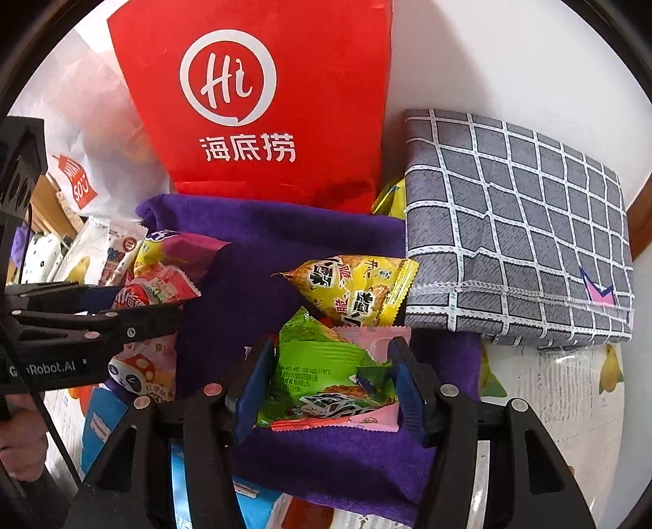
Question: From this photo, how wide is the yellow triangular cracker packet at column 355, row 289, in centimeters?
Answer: It measures about 4.6cm.

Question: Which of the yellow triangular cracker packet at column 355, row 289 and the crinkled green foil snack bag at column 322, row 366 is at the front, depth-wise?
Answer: The crinkled green foil snack bag, I think.

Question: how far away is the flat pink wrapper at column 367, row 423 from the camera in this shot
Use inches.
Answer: Estimated at 5.7in.

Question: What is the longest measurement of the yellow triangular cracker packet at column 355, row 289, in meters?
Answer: I'd put the yellow triangular cracker packet at column 355, row 289 at 0.072m.

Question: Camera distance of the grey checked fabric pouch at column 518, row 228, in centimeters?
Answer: The grey checked fabric pouch at column 518, row 228 sits about 16.9cm away.

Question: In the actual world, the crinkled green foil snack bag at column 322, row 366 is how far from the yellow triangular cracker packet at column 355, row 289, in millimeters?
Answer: Close to 71mm.

